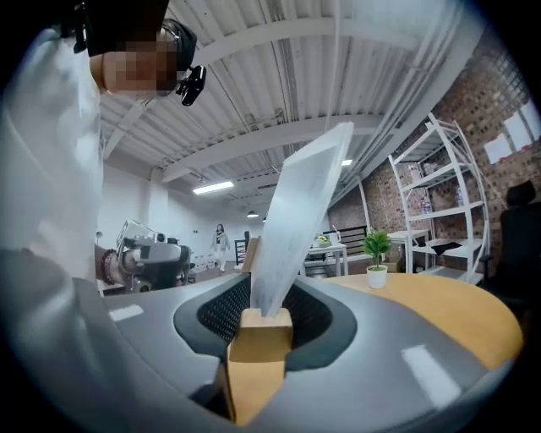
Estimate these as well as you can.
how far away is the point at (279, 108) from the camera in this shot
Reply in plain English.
Seen from the camera, the point at (279, 108) lies at a depth of 1.800 metres.
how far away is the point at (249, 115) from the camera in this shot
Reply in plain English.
Seen from the camera, the point at (249, 115) lies at a depth of 1.893 metres.
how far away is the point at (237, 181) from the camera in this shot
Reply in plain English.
Seen from the camera, the point at (237, 181) lies at a depth of 4.379 metres.
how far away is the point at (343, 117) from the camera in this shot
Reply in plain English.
Seen from the camera, the point at (343, 117) lies at a depth of 1.845 metres.
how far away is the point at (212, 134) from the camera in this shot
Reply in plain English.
Seen from the camera, the point at (212, 134) lies at a depth of 2.215 metres.
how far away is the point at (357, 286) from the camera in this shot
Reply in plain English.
Seen from the camera, the point at (357, 286) lies at a depth of 0.576 metres.
